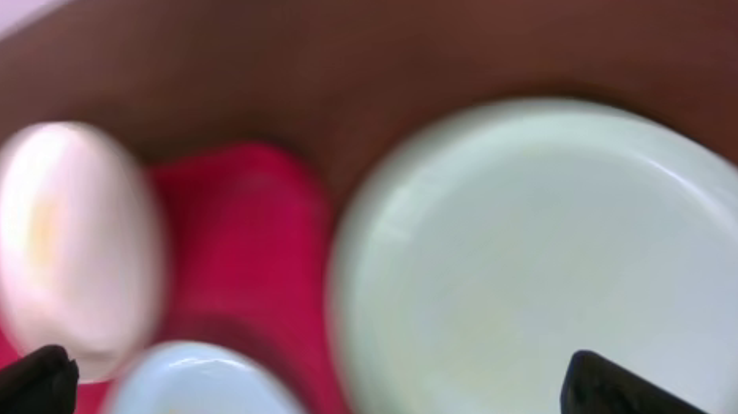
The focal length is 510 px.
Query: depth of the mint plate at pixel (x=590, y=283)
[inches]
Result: 9.0 in
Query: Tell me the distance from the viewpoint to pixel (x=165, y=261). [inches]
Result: 13.2 in
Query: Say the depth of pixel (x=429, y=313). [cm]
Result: 25.8 cm
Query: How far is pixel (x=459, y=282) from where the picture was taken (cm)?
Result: 25.1 cm
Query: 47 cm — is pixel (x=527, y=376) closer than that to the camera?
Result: yes
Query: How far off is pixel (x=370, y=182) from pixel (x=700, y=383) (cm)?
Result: 16.5 cm
